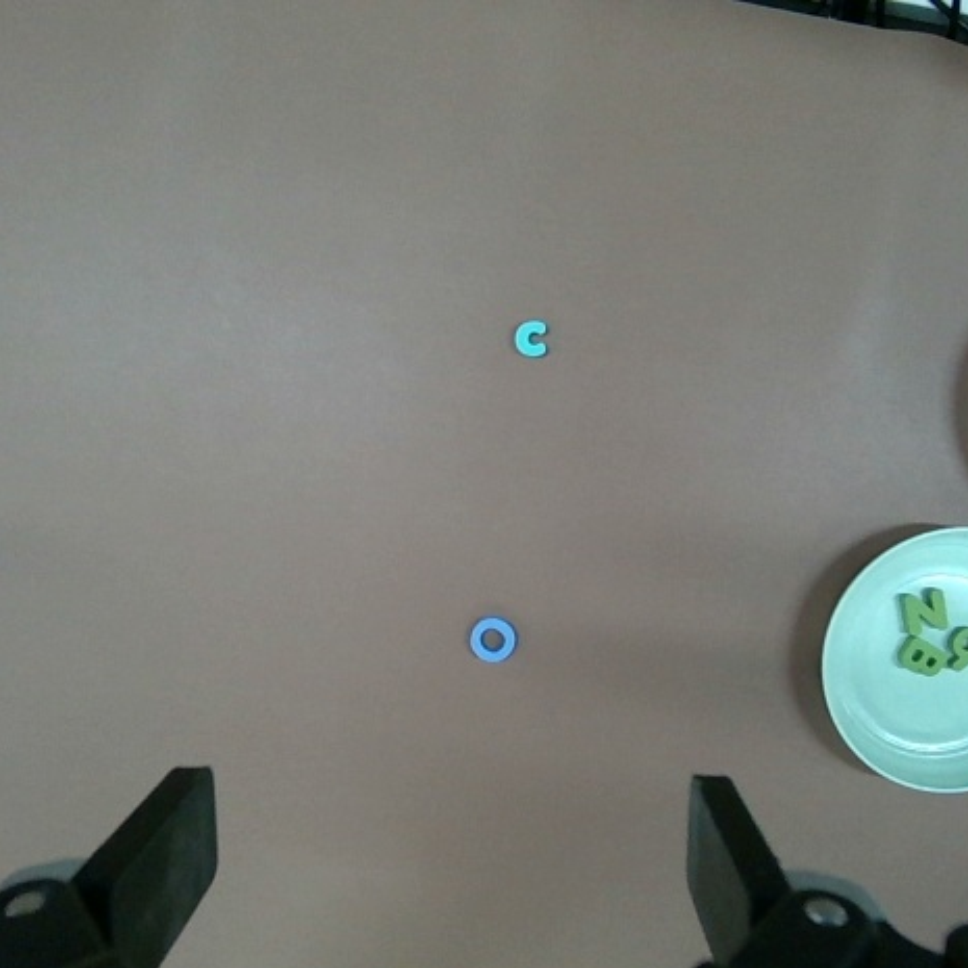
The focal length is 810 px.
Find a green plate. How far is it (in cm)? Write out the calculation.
Position in the image: (948, 729)
Endpoints: (956, 529), (956, 792)
Apparent size = 792 - 529 = 263 px
Real size ≈ 19.8 cm
Distance = focal length * real size / apparent size = 810 * 19.8 / 263 = 61.0 cm
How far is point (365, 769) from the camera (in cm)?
60.7
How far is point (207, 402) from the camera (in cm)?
58.0
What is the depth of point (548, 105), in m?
0.57
